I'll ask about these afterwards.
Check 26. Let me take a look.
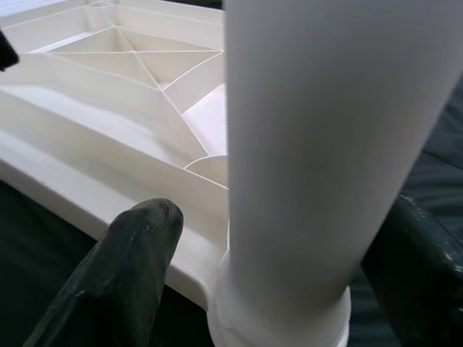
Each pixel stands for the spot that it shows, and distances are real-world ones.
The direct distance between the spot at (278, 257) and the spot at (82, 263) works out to 0.043 meters.
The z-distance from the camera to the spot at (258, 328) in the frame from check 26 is 0.082 meters.
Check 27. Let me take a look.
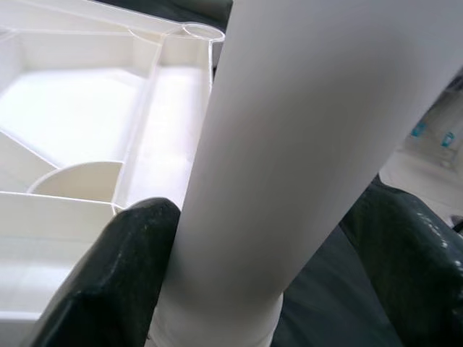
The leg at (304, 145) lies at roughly 0.053 meters from the camera.
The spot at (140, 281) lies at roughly 0.068 meters from the camera.
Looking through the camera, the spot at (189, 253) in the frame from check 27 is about 0.072 meters away.
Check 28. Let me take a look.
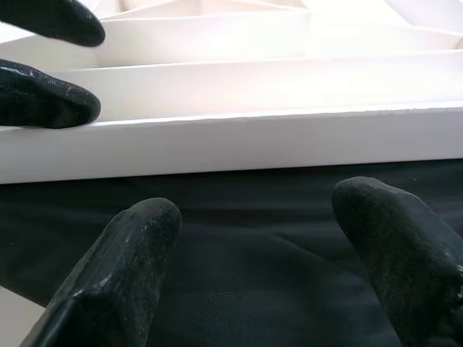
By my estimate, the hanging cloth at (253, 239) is 0.136 meters from the camera.
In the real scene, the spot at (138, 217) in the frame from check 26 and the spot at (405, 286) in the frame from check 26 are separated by 0.063 meters, point to point.
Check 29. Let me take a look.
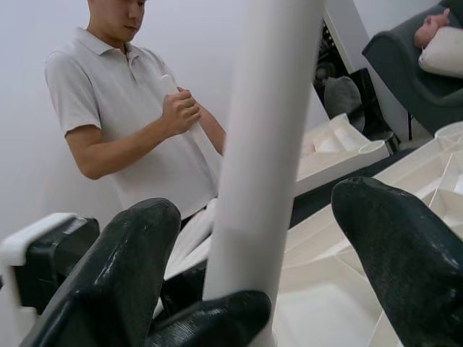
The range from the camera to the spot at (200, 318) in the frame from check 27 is 0.081 meters.
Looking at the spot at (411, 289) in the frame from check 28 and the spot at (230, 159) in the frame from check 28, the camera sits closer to the spot at (411, 289) in the frame from check 28.
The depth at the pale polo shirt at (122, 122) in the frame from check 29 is 0.871 meters.
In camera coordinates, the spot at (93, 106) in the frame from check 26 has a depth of 0.240 meters.
